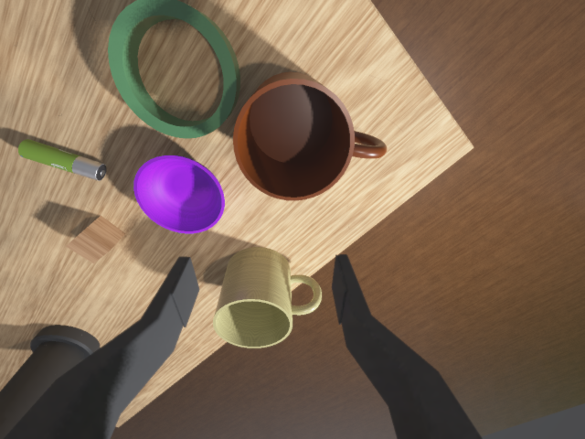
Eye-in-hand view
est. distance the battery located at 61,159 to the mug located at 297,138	224 mm
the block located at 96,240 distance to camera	273 mm
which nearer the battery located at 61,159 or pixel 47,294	the battery located at 61,159
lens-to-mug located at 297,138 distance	248 mm
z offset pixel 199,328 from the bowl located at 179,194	135 mm
